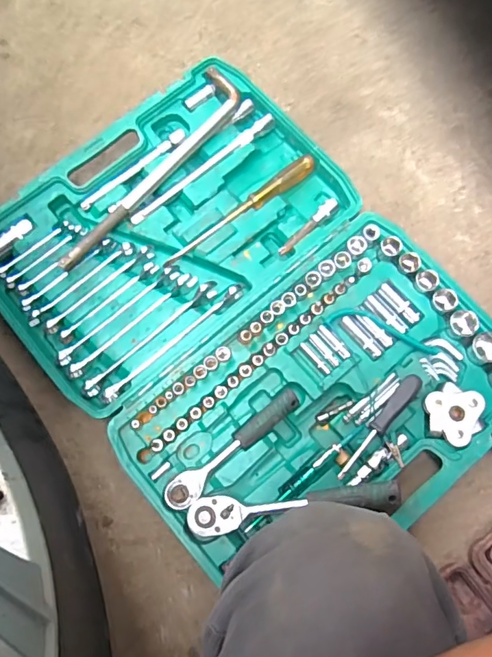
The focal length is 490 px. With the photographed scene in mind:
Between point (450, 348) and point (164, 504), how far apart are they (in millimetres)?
399

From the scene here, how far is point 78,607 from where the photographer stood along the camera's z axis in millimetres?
473

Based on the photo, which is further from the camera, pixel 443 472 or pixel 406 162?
pixel 406 162

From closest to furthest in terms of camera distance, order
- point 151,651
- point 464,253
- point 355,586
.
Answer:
point 355,586 < point 151,651 < point 464,253

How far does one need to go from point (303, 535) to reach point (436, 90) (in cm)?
72.5

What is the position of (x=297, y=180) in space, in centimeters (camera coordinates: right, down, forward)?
(7.3, -20.7, 70.4)

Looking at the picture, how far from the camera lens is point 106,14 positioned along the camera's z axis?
2.704ft

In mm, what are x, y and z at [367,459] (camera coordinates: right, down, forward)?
(146, 158, 572)

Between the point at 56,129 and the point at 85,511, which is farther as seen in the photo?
the point at 56,129

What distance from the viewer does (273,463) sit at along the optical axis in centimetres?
58.6

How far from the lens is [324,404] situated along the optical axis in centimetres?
61.5

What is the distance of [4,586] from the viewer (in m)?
0.40

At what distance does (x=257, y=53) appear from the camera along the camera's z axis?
0.80m

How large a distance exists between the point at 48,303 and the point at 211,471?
1.000ft

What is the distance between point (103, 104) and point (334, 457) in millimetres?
630

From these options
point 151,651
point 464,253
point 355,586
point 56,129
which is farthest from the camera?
point 56,129

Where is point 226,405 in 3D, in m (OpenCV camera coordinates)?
(-0.024, 0.096, 0.601)

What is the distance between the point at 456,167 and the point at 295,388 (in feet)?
1.34

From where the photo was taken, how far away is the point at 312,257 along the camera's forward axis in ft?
2.10

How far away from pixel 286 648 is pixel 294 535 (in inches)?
2.49

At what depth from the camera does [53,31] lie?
0.82 meters

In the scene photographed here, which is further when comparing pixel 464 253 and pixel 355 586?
pixel 464 253

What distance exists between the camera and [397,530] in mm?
302
